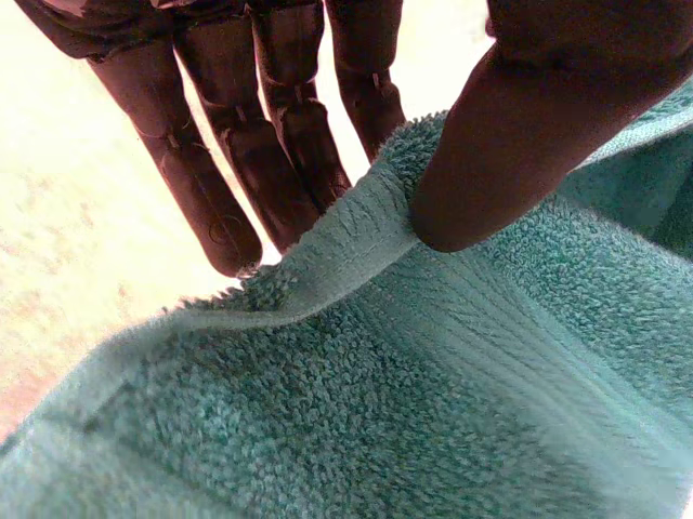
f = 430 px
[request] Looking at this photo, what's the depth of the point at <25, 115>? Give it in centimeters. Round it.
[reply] 52 cm
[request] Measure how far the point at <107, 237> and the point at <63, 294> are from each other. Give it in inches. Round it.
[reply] 4 in
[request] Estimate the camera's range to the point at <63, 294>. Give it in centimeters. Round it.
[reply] 56 cm
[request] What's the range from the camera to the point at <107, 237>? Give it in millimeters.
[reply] 579 mm
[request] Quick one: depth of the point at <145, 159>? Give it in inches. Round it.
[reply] 23 in
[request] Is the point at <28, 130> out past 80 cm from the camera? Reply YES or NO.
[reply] NO
